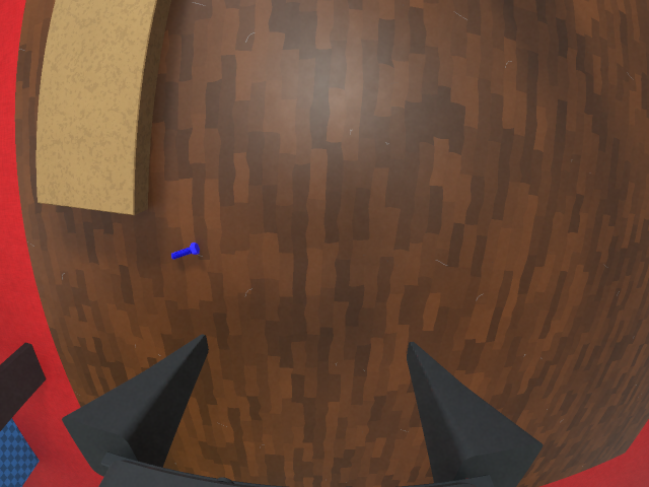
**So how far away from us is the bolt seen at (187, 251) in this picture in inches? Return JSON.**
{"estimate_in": 9.1}

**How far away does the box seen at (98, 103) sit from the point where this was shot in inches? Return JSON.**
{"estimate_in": 7.2}

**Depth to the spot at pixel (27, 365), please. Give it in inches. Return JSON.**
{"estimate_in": 42.3}

